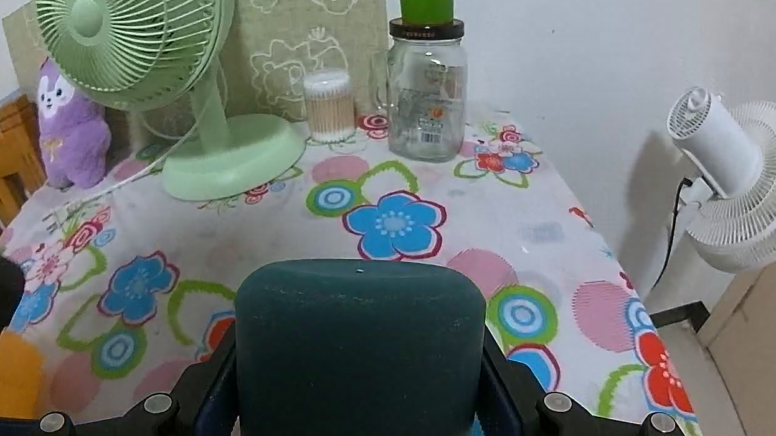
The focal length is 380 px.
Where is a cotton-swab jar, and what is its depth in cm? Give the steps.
Location: (328, 107)
Edges: (305, 109), (353, 103)
Apparent size = sqrt((353 - 305)^2 + (109 - 103)^2) = 48 px
True size ≈ 5.5 cm
Distance from the camera = focal length * true size / apparent size = 380 * 5.5 / 48 = 43.5 cm
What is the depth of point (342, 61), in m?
0.46
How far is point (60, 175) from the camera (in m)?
0.42
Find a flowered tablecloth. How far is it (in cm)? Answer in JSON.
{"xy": [404, 227], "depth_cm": 31.5}
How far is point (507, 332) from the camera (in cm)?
22.7
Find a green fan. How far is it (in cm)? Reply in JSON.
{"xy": [136, 9], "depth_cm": 21.3}
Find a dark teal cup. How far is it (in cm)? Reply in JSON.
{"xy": [354, 420], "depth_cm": 7.8}
